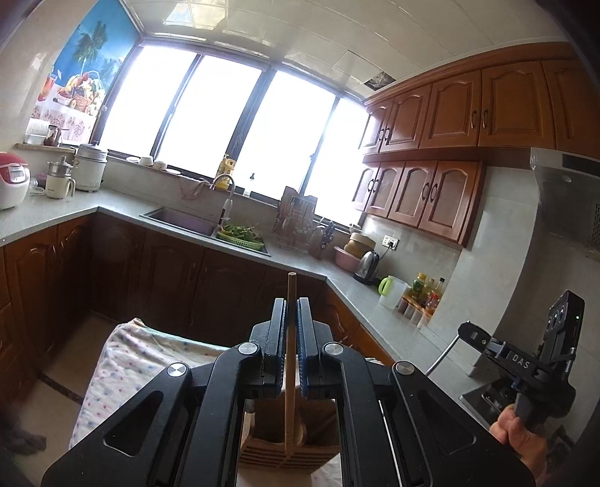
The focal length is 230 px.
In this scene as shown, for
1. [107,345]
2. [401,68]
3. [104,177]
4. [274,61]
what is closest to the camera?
[107,345]

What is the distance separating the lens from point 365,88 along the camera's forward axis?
1.540 metres

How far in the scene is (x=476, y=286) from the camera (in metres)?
0.722

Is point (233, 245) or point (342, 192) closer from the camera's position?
point (233, 245)

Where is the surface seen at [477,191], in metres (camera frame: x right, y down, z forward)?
(0.858, -0.247, 0.768)

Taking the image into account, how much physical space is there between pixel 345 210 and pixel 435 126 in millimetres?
1204

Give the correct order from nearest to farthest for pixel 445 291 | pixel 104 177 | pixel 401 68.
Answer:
pixel 445 291 < pixel 401 68 < pixel 104 177

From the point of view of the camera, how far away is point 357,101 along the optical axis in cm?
178.3

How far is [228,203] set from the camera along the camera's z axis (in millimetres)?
1527

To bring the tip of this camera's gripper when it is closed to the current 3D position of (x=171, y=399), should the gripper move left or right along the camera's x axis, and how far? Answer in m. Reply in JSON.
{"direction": "left", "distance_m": 0.033}

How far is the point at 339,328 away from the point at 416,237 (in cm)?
87.9

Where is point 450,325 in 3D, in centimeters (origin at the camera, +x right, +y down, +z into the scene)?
(70.8, 34.9, 78.9)

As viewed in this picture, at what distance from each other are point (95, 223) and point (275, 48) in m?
1.834

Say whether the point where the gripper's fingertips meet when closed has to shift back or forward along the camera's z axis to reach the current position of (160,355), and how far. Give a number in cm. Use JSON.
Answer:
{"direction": "forward", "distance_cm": 27.3}

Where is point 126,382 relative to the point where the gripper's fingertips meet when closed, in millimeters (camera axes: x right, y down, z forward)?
(-299, 218, 162)

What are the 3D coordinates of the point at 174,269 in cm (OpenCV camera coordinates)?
(-61.8, 12.8, 115.3)

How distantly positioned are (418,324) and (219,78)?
2.286 meters

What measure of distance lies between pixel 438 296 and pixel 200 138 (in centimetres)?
202.2

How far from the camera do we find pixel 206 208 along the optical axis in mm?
1598

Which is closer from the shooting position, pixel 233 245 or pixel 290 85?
pixel 233 245

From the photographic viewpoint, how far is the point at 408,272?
141.7cm

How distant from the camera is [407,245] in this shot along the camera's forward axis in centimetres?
150.8

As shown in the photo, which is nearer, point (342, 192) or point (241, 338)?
point (241, 338)

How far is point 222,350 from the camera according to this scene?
499 mm

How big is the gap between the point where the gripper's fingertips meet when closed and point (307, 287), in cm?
122.7

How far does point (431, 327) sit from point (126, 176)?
220.1cm

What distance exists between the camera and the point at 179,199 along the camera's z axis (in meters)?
1.546
